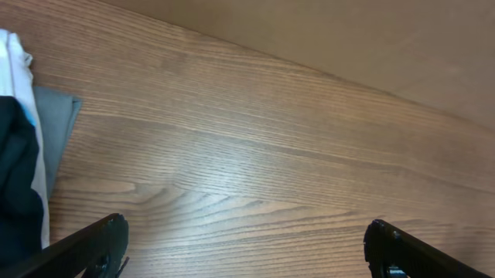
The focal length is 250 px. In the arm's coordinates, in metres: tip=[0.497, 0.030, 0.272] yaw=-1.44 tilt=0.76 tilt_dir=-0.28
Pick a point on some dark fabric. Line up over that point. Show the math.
Dark fabric: pixel (21, 205)
Where the gripper would land: (175, 206)
Error right in the picture ~ -0.141 m
Error up in the picture ~ 0.003 m
Picture right, in the arm's axes = (cos(yaw), sin(yaw)) = (cos(-1.44), sin(-1.44)) = (0.130, -0.991)
Picture up, in the arm's axes = (-sin(yaw), cos(yaw)) = (0.991, 0.130)
Move = error right * picture right + error up * picture up = -0.141 * (0.130, -0.991) + 0.003 * (0.991, 0.130) = (-0.015, 0.140) m
New position = tip + move = (0.497, 0.030) + (-0.015, 0.140) = (0.482, 0.170) m
Distance to move = sqrt((-0.015)**2 + 0.140**2) = 0.141 m
Lined up before moving (within 0.02 m)? 0.141 >= 0.02, so no
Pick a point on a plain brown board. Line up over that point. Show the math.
Plain brown board: pixel (411, 47)
Where the gripper would land: (175, 206)
Error right in the picture ~ 0.316 m
Error up in the picture ~ 0.236 m
Picture right, in the arm's axes = (cos(yaw), sin(yaw)) = (cos(-1.44), sin(-1.44)) = (0.130, -0.991)
Picture up, in the arm's axes = (-sin(yaw), cos(yaw)) = (0.991, 0.130)
Move = error right * picture right + error up * picture up = 0.316 * (0.130, -0.991) + 0.236 * (0.991, 0.130) = (0.275, -0.282) m
New position = tip + move = (0.497, 0.030) + (0.275, -0.282) = (0.772, -0.252) m
Distance to move = sqrt(0.275**2 + (-0.282)**2) = 0.394 m
Lined up before moving (within 0.02 m)? 0.394 >= 0.02, so no
